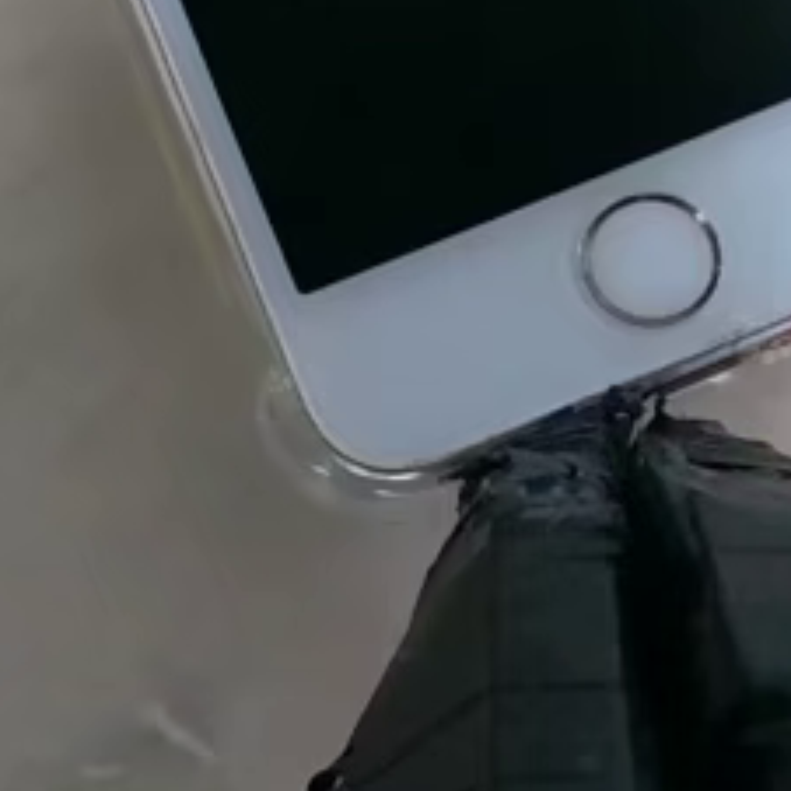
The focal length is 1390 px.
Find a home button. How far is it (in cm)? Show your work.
Location: (649, 257)
Endpoints: (582, 260), (719, 260)
Size in pixels = 719 - 582 = 137 px
Physical size: about 1.0 cm
Depth = focal length * physical size / size in pixels = 1390 * 1.0 / 137 = 10.1 cm
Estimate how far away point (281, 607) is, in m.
0.107
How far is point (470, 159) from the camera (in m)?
0.103
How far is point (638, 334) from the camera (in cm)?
10.2
